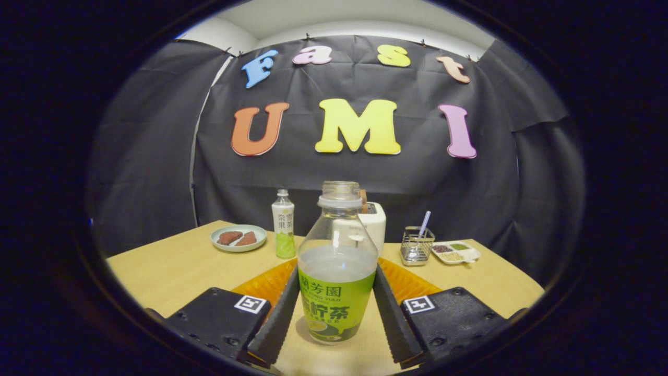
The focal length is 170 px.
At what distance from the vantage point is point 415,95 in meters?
0.584

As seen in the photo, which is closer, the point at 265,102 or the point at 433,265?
the point at 433,265

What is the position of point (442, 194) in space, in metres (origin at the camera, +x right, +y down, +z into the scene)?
(0.418, 0.012, 0.584)

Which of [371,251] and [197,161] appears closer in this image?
[371,251]

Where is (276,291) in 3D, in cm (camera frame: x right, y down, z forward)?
(-3.8, 6.9, 7.9)

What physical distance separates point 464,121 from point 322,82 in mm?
697

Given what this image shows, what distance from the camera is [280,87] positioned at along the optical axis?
25.65 inches

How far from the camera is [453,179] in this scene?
57.3 cm

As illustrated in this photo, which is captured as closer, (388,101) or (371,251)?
(371,251)

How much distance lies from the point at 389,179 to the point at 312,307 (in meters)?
0.578

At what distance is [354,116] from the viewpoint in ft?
2.042

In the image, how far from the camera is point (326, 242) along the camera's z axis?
100 millimetres

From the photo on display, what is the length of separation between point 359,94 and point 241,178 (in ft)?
2.240

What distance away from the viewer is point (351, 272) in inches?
3.54

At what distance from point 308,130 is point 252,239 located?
1.720 feet

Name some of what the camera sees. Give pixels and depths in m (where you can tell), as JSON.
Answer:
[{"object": "clear bottle", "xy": [337, 292]}, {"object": "white box-shaped appliance", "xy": [374, 222], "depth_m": 0.351}, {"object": "wooden table", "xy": [172, 271]}, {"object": "small snack tray", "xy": [455, 252], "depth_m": 0.404}, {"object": "straw", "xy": [424, 224], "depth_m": 0.454}, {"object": "orange ribbed mat", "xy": [266, 284], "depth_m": 0.083}]

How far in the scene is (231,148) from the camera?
0.674 m

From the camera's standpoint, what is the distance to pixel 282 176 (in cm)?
65.5
